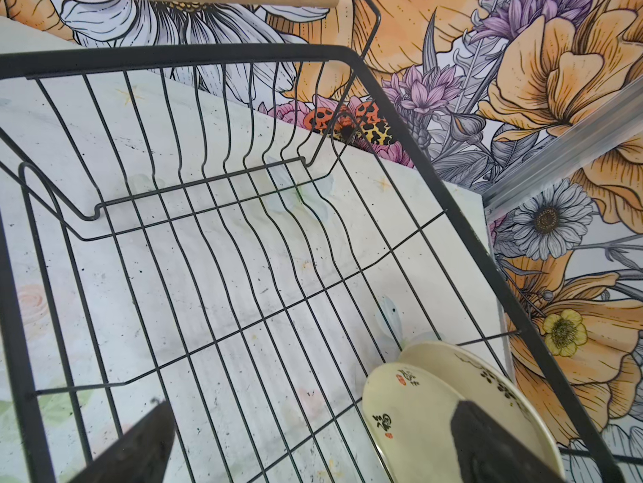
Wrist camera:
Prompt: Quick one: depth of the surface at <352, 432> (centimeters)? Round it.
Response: About 30 cm

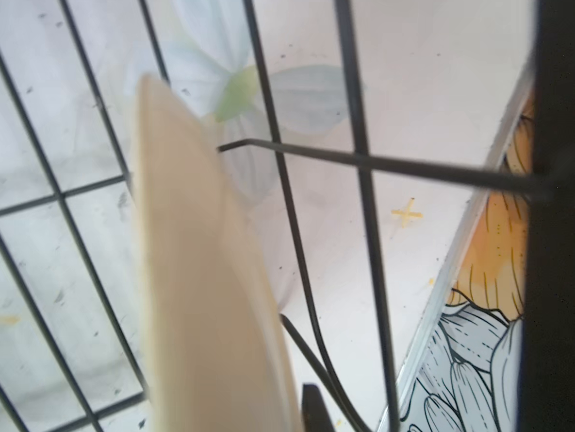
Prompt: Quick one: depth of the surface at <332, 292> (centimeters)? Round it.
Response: About 21 cm

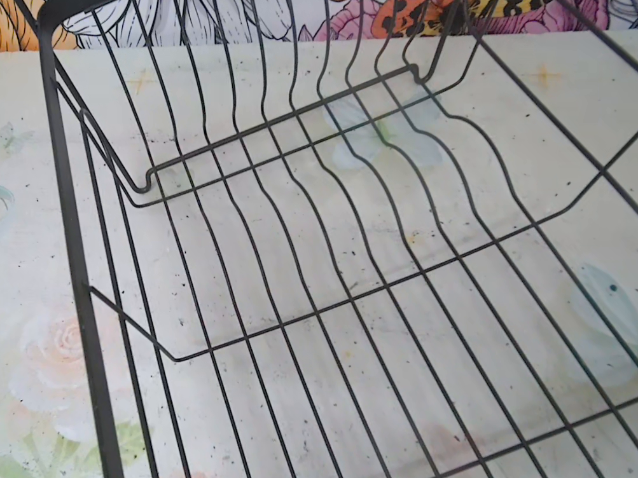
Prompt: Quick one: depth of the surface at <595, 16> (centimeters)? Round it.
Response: About 49 cm

